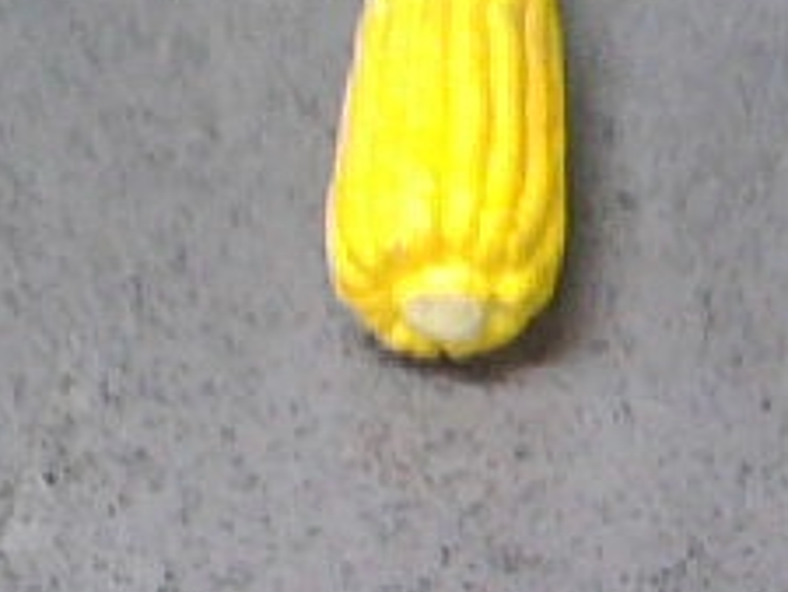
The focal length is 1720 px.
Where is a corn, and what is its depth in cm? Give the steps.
Location: (450, 201)
Opposite edges: (344, 99), (562, 99)
Span in the image = 562 - 344 = 218 px
Actual span ≈ 4.9 cm
Distance from the camera = focal length * actual span / span in the image = 1720 * 4.9 / 218 = 38.7 cm
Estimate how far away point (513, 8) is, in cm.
39.8
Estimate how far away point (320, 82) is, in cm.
44.7
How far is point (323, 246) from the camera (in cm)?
40.6
